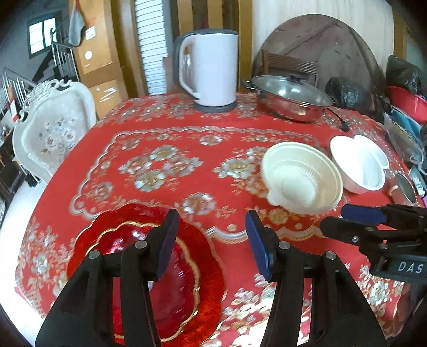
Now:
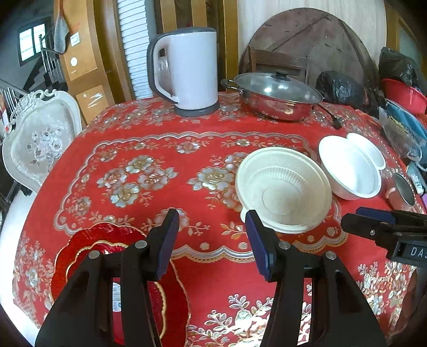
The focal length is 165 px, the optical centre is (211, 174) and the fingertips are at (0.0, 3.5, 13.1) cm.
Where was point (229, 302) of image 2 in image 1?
[256, 279]
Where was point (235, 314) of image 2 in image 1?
[261, 292]
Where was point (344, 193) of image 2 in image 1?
[354, 185]
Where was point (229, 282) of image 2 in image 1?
[255, 260]
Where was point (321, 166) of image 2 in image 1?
[333, 162]
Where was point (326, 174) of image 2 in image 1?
[338, 169]
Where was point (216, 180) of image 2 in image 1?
[239, 170]
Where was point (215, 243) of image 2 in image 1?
[241, 224]
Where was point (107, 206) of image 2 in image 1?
[131, 190]
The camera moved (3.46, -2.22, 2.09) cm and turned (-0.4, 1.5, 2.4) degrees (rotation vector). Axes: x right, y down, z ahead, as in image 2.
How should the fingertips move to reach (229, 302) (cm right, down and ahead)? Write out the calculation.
Same point in image 1: (256, 279)
Lens distortion: too large to triangulate
Depth by eye: about 15.0 cm
Right of the camera: about 2.1 cm
Down from the camera: about 14.9 cm
Offset = (right, down, depth) - fingertips = (2.1, 14.9, 15.0) - (0.0, 3.5, 13.1) = (2.1, 11.4, 1.9) cm
Would the fingertips close on that exact spot? no
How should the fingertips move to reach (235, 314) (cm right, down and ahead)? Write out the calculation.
Same point in image 1: (261, 292)
Lens distortion: too large to triangulate
Depth by eye: about 13.8 cm
Right of the camera: about 2.8 cm
Down from the camera: about 16.2 cm
Offset = (right, down, depth) - fingertips = (2.8, 16.2, 13.8) - (0.0, 3.5, 13.1) = (2.8, 12.7, 0.7) cm
Would the fingertips close on that exact spot? no
